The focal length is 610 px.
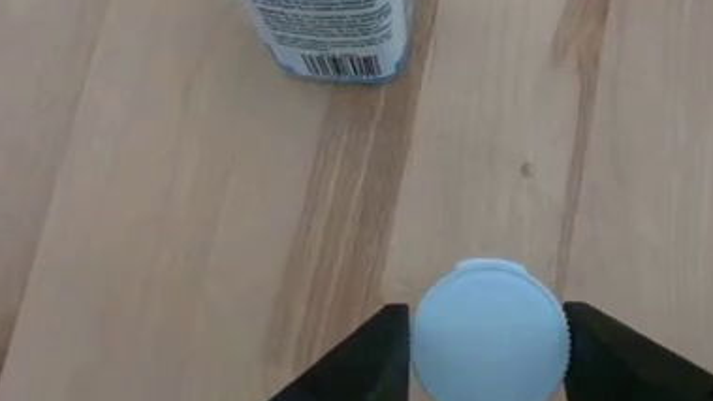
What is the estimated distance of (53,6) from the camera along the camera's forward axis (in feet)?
0.61

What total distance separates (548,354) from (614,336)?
0.042ft

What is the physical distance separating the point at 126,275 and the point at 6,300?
0.03m

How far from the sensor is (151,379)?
16.3 centimetres

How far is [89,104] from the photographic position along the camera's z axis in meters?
0.18

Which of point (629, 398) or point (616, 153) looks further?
point (616, 153)

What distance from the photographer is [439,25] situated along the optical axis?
0.17 metres

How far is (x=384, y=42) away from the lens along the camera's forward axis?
0.479 ft

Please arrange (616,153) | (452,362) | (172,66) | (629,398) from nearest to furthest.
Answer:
(629,398)
(452,362)
(616,153)
(172,66)

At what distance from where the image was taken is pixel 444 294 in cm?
9.8

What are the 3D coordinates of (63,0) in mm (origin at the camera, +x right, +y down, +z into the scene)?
(-84, -57, 186)

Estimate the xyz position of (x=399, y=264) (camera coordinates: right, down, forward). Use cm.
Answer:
(1.2, 1.7, 16.0)

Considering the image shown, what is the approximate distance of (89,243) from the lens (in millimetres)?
172

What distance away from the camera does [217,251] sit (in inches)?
6.57

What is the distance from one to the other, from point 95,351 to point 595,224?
136 mm

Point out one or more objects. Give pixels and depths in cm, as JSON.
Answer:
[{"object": "pale blue bottle", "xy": [490, 341], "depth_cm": 9.5}]

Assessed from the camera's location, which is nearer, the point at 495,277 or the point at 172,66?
the point at 495,277

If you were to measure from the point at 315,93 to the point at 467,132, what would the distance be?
4.4 cm
